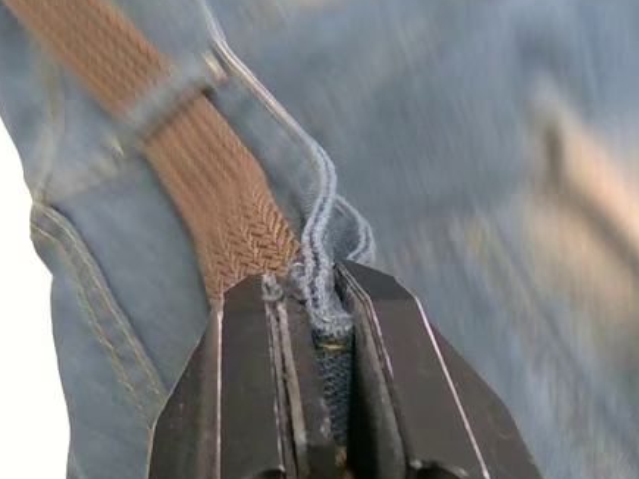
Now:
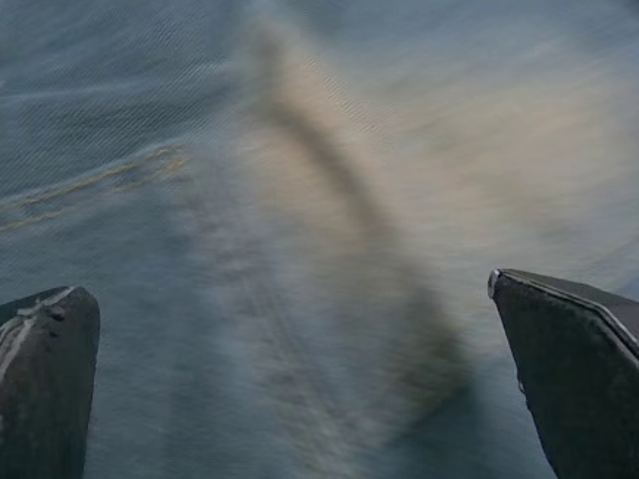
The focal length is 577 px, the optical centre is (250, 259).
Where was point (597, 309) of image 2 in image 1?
on the gripper
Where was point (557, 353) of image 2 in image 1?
on the gripper
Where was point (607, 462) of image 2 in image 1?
on the gripper
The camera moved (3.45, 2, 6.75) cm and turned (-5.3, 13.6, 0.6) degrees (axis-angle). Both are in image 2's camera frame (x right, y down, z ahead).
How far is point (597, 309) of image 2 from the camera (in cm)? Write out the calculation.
Match in image 1: it moves with the camera, so can't triangulate
Depth by eye ≈ 7.4 cm
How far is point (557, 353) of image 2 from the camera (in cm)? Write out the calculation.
Match in image 1: it moves with the camera, so can't triangulate
Depth by eye ≈ 8.2 cm
